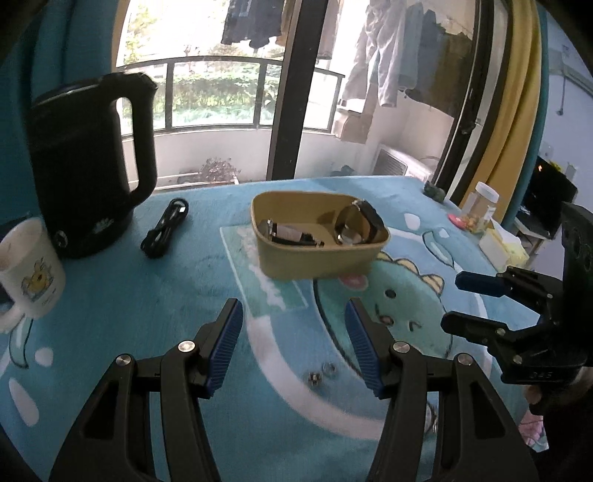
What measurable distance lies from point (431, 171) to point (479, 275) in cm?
199.2

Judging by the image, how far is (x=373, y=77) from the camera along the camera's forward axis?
1.156 metres

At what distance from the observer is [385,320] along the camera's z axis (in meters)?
0.226

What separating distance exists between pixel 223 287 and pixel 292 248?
8.6 cm

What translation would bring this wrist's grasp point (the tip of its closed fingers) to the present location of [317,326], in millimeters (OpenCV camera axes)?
(24, 47, 82)

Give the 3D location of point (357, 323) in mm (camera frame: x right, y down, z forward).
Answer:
(28, 35, 94)

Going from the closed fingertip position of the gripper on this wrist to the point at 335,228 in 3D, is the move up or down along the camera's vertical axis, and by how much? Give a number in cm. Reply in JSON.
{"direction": "up", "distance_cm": 5.4}

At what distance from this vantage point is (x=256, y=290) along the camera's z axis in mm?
236

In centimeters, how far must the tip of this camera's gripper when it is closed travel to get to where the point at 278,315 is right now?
9.5

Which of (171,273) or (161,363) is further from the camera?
(171,273)

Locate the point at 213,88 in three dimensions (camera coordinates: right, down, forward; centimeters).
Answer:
(-61.6, -118.5, 139.2)

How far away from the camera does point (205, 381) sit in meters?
0.063

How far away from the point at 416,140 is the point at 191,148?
2165 mm

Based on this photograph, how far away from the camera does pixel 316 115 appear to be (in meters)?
1.902

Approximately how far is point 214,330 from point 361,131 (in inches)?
90.53

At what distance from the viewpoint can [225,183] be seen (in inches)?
63.22

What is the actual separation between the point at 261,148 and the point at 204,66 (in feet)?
2.816

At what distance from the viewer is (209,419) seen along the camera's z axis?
0.127m

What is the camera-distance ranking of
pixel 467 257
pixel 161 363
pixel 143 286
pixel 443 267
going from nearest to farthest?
pixel 161 363 < pixel 143 286 < pixel 443 267 < pixel 467 257

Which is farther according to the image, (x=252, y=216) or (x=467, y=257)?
(x=467, y=257)

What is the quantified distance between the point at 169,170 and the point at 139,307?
1740 mm

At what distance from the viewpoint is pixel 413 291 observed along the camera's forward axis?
263mm

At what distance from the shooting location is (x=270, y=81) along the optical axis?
1.512m

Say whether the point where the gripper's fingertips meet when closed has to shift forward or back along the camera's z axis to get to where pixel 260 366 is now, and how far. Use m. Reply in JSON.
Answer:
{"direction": "forward", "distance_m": 0.042}

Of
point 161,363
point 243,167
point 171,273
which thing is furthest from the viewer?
point 243,167

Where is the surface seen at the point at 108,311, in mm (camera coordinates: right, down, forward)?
(-190, 71, 169)

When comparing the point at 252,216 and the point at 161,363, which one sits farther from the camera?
the point at 252,216
